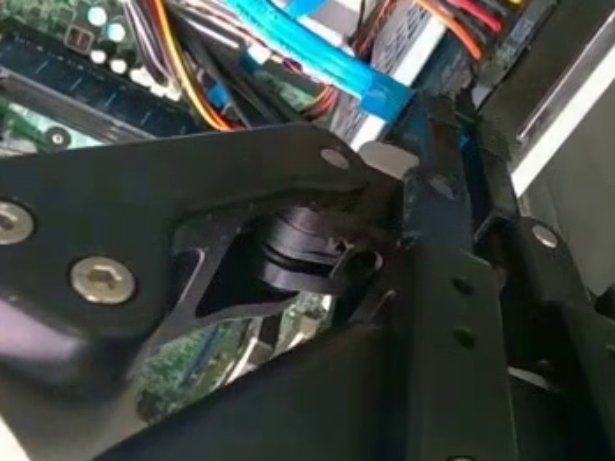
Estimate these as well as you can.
camera proximity the spot at pixel (443, 226) vs the spot at pixel (559, 23) ... The spot at pixel (443, 226)
the spot at pixel (533, 34) distance from viewpoint ... 5.9 inches
Euclidean the spot at pixel (443, 226)–the spot at pixel (455, 377) ... 1.4 inches
the spot at pixel (455, 377) camera depth ... 2.9 inches
distance from the spot at pixel (612, 60) to the spot at pixel (258, 203) ... 4.0 inches
measured distance the spot at pixel (561, 115) to the spot at pixel (533, 34) ... 0.9 inches
viewer distance to the spot at pixel (258, 203) ... 3.8 inches
estimated depth of the spot at pixel (561, 115) ... 6.4 inches
